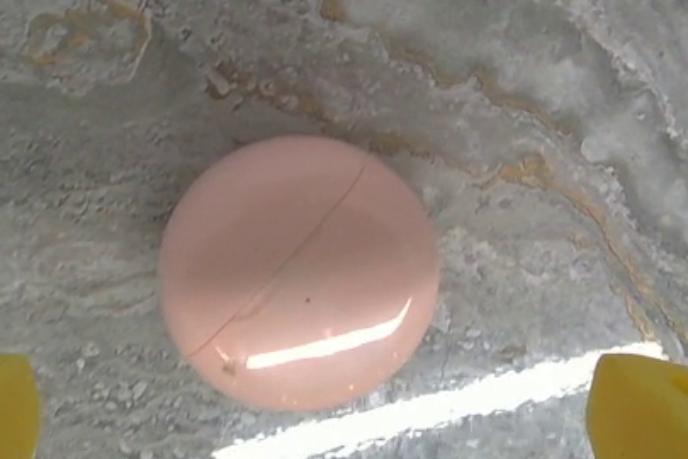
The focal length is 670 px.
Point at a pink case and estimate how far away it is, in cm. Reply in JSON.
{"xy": [298, 272], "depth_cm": 11.8}
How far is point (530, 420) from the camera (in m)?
0.145
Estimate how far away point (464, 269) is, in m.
0.138
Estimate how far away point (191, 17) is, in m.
0.124
